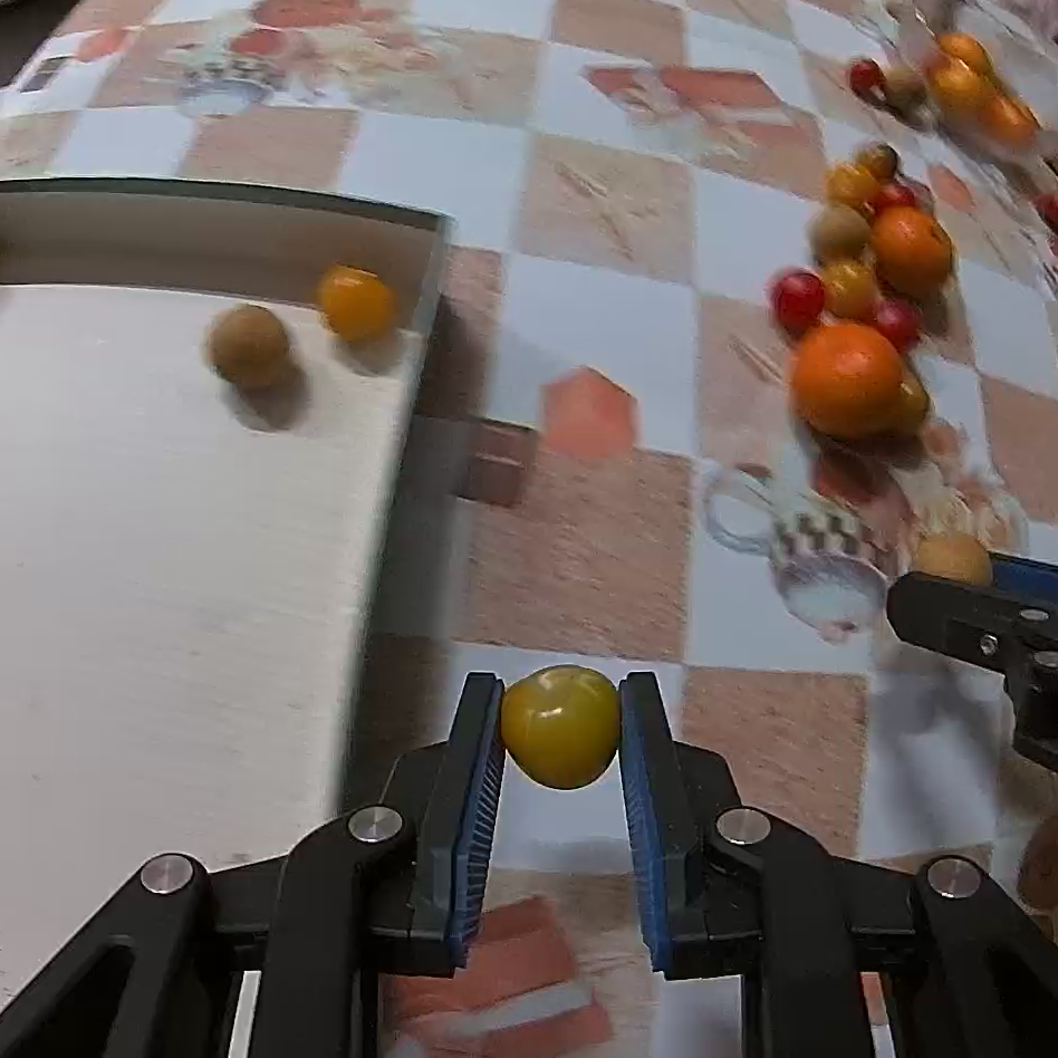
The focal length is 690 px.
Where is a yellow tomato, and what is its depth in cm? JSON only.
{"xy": [558, 713], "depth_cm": 10.8}
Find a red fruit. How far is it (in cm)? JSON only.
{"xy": [800, 296], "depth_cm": 21.8}
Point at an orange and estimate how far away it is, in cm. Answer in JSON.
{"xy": [844, 366], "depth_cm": 19.6}
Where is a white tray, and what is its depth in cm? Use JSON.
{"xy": [99, 663], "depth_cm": 15.4}
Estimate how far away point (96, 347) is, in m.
0.179
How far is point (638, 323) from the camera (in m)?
0.220
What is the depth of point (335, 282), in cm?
18.2
